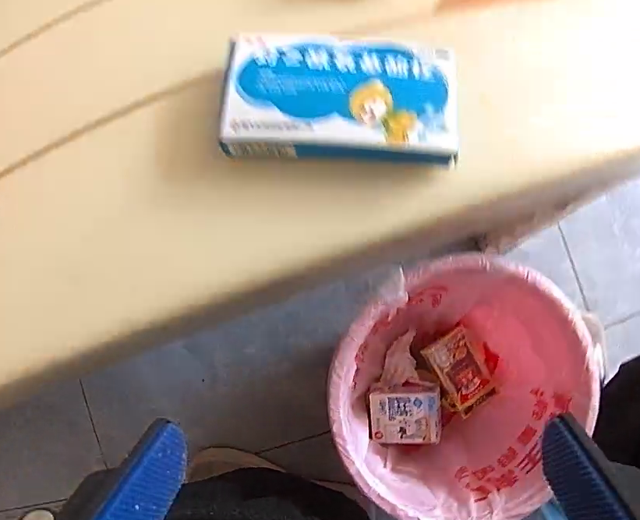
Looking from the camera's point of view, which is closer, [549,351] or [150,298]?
[150,298]

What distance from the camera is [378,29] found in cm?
24.4

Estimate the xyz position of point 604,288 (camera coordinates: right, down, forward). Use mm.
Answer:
(451, 40, 667)

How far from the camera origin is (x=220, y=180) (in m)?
0.228

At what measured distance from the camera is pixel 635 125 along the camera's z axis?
0.231 m

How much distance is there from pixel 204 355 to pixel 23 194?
472mm

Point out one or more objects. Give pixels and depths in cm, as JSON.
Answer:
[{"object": "small white carton", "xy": [404, 412], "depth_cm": 54.2}, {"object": "red-orange box", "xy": [460, 373], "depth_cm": 56.2}, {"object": "cream table", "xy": [18, 198], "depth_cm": 23.1}, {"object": "blue-and-white medicine box", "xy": [338, 100], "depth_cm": 21.0}, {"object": "bin", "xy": [555, 338], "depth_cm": 42.9}]

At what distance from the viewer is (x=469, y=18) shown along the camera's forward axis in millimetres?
246

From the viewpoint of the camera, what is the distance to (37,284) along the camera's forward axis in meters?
0.221

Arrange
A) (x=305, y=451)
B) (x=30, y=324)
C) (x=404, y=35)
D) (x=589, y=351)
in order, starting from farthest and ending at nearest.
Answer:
(x=305, y=451), (x=589, y=351), (x=404, y=35), (x=30, y=324)

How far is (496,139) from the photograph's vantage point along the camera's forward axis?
23.0cm

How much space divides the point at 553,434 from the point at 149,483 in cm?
9.4

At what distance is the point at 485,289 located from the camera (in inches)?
17.80

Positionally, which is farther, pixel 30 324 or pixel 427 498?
pixel 427 498

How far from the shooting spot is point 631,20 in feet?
0.815

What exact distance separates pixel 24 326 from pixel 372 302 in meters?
0.273

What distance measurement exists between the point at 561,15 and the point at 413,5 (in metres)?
0.097

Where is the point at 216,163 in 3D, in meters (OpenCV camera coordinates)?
(-0.051, -0.048, 0.230)
